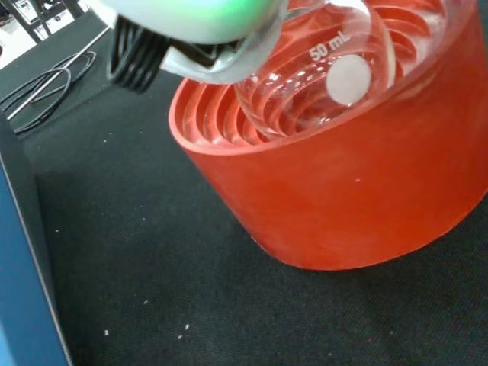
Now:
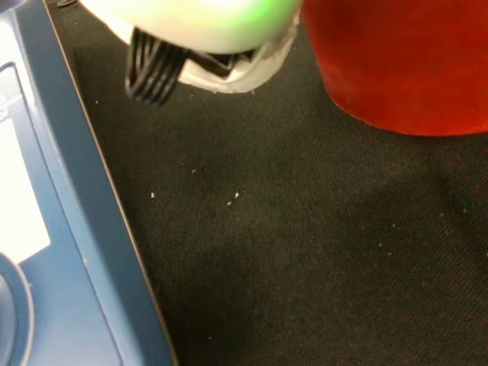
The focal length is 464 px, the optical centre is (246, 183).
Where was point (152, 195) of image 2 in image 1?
[106, 333]
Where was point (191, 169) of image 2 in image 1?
[143, 300]
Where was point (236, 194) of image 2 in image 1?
[187, 326]
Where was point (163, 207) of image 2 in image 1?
[117, 346]
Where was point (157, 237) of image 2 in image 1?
out of view
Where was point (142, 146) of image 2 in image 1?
[97, 277]
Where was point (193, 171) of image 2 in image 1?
[145, 302]
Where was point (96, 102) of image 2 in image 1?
[56, 231]
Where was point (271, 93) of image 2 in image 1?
[216, 212]
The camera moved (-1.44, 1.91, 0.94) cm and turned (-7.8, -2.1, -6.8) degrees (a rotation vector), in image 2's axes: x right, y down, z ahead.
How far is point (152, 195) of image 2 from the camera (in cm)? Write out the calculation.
In image 1: (106, 333)
Lens distortion: small
With the camera's turn undone = (106, 333) rotated by (7.8, 2.1, 6.8) degrees = (116, 249)
Shift in y = 249 - 195 = 54 px
Pixels from centre = 249 - 183 = 66 px
Depth = (focal length · move down - pixels from centre · move ahead) / shift = (464 · 1.91 - 66 · 0.94) / 54 = (886.24 - 62.04) / 54 = 824.2 / 54 = 15.3 cm
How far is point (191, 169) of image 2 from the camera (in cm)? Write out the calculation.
In image 1: (143, 300)
Lens distortion: small
With the camera's turn undone = (143, 300) rotated by (7.8, 2.1, 6.8) degrees = (154, 223)
Shift in y = 223 - 169 = 54 px
Pixels from centre = 223 - 183 = 40 px
Depth = (focal length · move down - pixels from centre · move ahead) / shift = (464 · 1.91 - 40 · 0.94) / 54 = (886.24 - 37.6) / 54 = 848.64 / 54 = 15.7 cm
